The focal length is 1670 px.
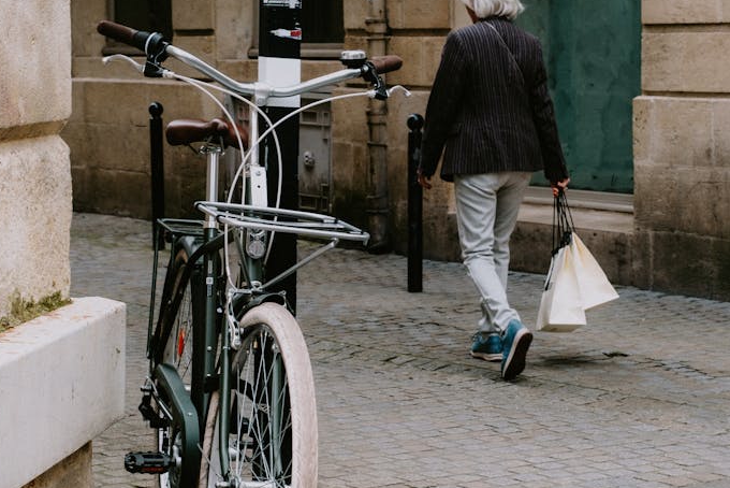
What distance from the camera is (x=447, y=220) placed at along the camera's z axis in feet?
38.9

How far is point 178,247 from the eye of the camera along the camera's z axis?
4826 mm

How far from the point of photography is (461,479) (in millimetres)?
5729

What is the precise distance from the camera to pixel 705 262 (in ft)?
32.8

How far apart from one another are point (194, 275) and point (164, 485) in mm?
750

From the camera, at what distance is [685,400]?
23.3 feet

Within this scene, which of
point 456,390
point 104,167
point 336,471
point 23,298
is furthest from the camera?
point 104,167

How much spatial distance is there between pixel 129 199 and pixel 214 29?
185cm

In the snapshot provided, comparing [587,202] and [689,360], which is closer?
[689,360]

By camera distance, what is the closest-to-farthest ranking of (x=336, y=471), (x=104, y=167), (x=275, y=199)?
(x=275, y=199)
(x=336, y=471)
(x=104, y=167)

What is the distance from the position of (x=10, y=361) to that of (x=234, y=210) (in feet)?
2.71

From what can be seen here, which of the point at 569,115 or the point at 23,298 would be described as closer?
the point at 23,298

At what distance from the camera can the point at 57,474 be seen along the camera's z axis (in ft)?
12.6

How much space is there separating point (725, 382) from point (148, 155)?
824 centimetres

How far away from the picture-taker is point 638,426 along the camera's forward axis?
6.61 metres

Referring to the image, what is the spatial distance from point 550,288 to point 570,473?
6.58 ft

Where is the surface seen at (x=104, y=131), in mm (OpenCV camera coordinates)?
(-2406, -1038, 15454)

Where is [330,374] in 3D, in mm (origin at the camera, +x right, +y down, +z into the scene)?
(-161, 603, 7736)

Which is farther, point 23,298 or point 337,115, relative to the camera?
point 337,115

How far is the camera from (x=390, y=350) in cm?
837

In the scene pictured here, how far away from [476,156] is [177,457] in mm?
3588

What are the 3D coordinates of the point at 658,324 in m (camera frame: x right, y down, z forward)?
(1.61, 0.44, 9.13)

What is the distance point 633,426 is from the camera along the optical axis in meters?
6.61
